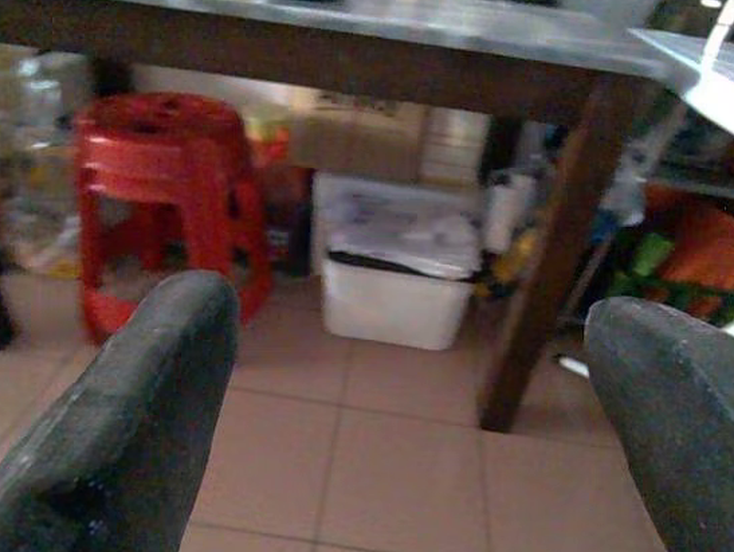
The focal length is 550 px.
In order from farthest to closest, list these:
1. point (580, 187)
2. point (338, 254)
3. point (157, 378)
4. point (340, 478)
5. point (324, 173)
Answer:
point (324, 173) > point (338, 254) > point (340, 478) > point (580, 187) > point (157, 378)

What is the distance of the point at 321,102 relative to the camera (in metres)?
1.185

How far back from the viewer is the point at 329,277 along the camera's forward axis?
45.22 inches

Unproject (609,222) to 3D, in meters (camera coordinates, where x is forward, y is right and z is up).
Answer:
(1.000, 0.455, 0.101)

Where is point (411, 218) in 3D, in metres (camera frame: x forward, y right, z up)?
(1.169, 0.095, 0.125)

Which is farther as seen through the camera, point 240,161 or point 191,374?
point 240,161

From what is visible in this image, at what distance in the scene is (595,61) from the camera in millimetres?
634

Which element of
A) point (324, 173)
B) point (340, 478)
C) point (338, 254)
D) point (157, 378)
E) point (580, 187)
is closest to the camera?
point (157, 378)

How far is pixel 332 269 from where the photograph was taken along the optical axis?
1132 millimetres

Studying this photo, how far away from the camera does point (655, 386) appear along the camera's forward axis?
0.260 feet

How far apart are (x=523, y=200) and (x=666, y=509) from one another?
1166 millimetres

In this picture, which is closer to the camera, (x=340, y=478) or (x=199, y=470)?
(x=199, y=470)

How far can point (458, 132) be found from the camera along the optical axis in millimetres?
1220

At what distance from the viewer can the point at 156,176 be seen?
0.919 m

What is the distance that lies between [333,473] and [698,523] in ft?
3.140

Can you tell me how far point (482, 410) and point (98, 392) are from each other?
1.048 metres

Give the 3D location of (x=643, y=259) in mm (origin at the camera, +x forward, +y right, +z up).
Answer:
(1137, 590, 35)

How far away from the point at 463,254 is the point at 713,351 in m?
1.036

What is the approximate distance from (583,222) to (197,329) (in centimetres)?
78.4

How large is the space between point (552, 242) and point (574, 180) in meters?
0.104

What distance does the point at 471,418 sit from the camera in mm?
1100

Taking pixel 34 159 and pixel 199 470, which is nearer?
pixel 199 470

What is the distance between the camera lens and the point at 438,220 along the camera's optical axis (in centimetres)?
116.5
